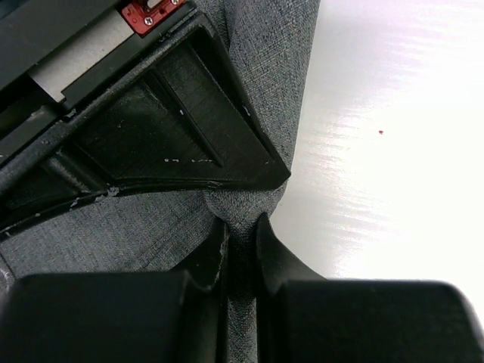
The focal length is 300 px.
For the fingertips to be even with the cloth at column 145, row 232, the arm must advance 0.9 cm.
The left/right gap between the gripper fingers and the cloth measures 5.8 cm to the left.
